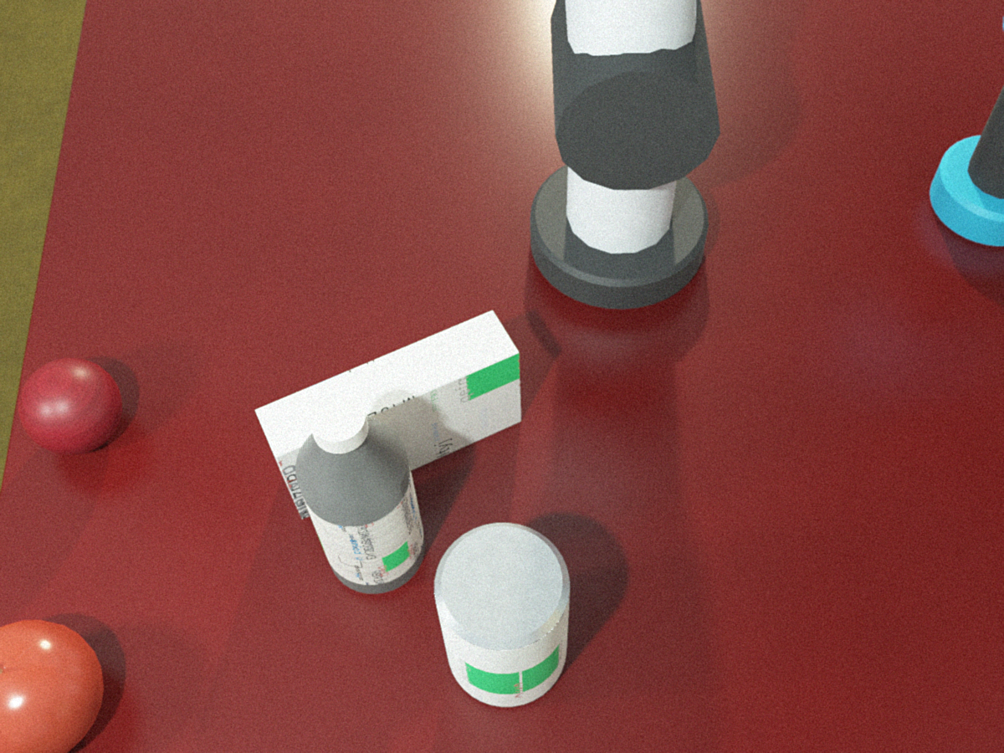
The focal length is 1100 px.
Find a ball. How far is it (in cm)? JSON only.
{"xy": [70, 406], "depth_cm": 72.7}
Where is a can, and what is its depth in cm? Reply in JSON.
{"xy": [504, 612], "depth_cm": 58.7}
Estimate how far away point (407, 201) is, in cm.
89.7
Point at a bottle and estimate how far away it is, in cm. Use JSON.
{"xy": [361, 496], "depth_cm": 61.0}
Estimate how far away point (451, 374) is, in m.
0.698
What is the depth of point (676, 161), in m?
0.712
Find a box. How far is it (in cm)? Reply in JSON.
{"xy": [415, 396], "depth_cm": 69.0}
